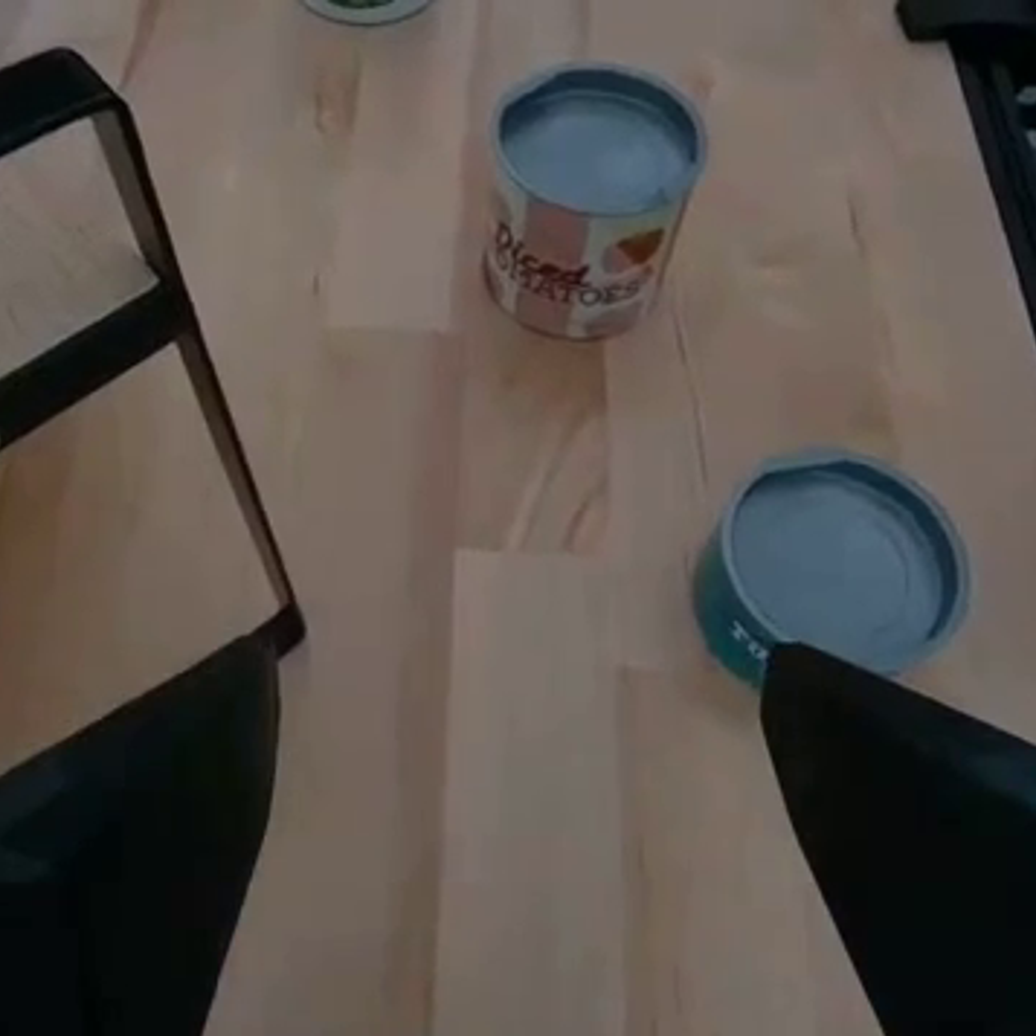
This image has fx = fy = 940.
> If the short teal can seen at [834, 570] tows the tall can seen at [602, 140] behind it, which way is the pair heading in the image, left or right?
right
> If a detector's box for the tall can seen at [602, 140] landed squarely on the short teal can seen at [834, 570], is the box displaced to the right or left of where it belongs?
right
